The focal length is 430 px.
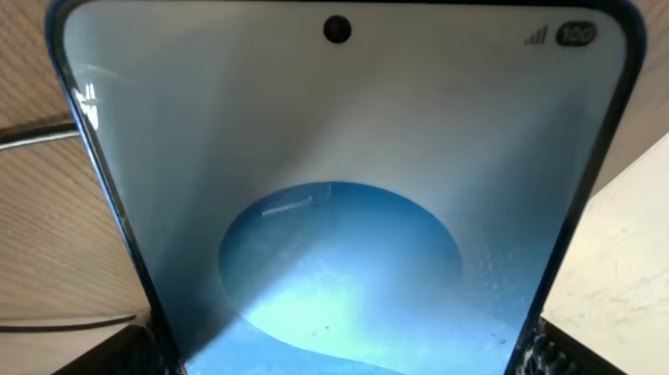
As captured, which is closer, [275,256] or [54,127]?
[275,256]

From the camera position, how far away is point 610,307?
1.875 feet

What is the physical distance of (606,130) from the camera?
0.207ft

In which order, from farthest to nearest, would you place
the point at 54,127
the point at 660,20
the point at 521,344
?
the point at 660,20 → the point at 54,127 → the point at 521,344

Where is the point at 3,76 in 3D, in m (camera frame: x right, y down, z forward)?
(-0.094, -0.032, 0.123)

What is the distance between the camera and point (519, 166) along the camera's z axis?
0.07 metres

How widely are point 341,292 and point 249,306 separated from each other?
0.02 meters

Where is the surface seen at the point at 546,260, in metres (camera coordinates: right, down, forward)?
(0.039, 0.013, 0.077)

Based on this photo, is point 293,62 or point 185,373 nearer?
point 293,62

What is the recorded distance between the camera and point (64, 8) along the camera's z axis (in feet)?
0.20

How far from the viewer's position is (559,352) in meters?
0.07

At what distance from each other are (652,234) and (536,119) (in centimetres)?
50.8

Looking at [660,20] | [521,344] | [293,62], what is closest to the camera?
[293,62]

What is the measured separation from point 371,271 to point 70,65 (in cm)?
6.0

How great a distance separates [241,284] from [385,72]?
5.0cm

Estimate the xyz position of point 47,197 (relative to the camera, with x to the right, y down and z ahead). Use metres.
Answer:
(-0.118, 0.004, 0.178)

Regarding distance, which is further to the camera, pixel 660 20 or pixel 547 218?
pixel 660 20

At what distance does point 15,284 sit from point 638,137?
1.571 ft

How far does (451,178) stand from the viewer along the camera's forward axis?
70mm

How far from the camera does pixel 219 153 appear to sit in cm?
7.0

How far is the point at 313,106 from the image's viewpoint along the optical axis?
0.07m

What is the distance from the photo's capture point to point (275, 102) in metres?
0.07

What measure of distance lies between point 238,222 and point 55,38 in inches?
1.57
